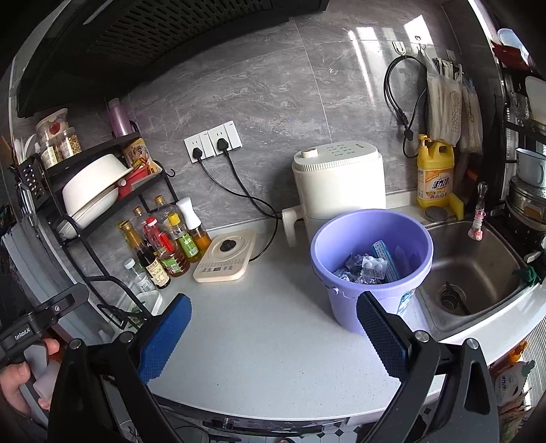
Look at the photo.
- depth margin the cream hot plate @ (225, 261) over the blister pack @ (374, 263) (cm): 31
- depth margin the cream appliance @ (338, 181) over the purple bucket @ (352, 299) (cm): 13
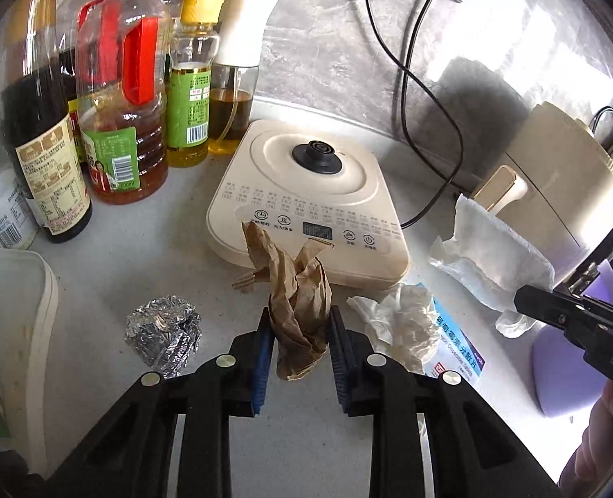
- depth margin the blue-and-white packet @ (458, 349) over the spot at (288, 342) (cm): 6
- depth margin the grey counter @ (136, 258) over the crumpled brown paper bag @ (295, 300) (cm): 5
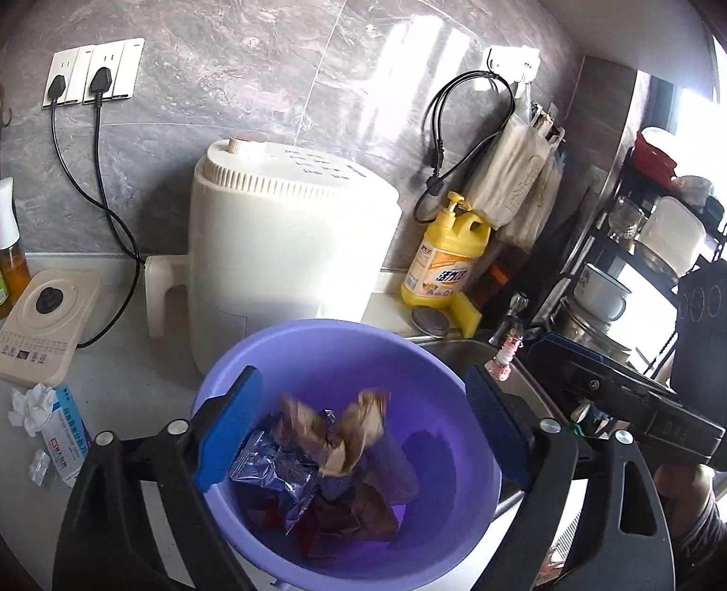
- depth margin the spot at (328, 480) over the spot at (253, 362) (cm): 3
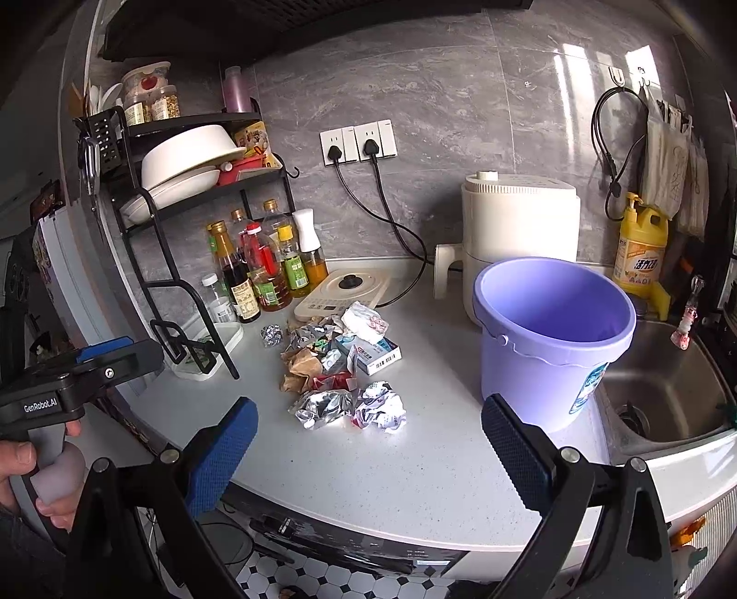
- depth margin the wall sockets @ (359, 141) over the spot at (546, 237) (cm): 21
